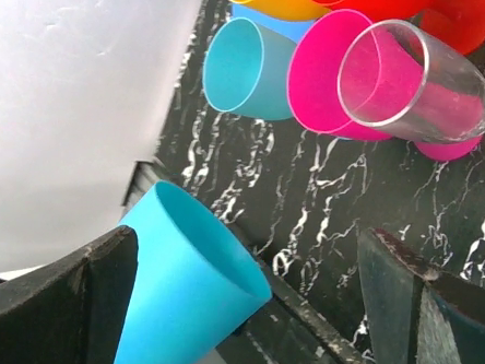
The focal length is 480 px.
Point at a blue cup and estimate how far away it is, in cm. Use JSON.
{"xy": [248, 55], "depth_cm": 44.7}
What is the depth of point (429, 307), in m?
0.086
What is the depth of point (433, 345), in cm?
8.4
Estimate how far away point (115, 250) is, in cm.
12.5
